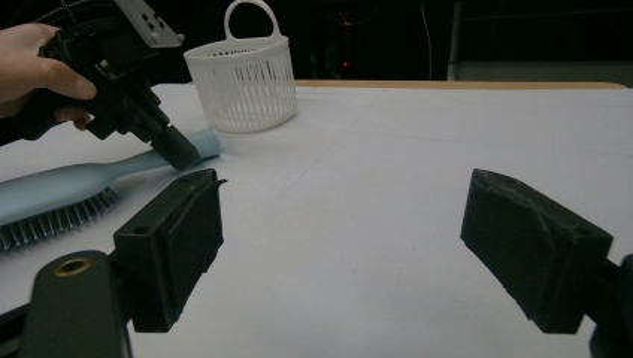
sensor-to-brush at pixel (x=67, y=185) distance ... 26.4 cm
camera-to-basket at pixel (x=244, y=82) distance ... 35.9 cm
the spot at pixel (x=435, y=91) depth estimate ... 43.1 cm
proximity winner the spot at pixel (x=321, y=342) vs the spot at pixel (x=96, y=82) ... The spot at pixel (x=321, y=342)
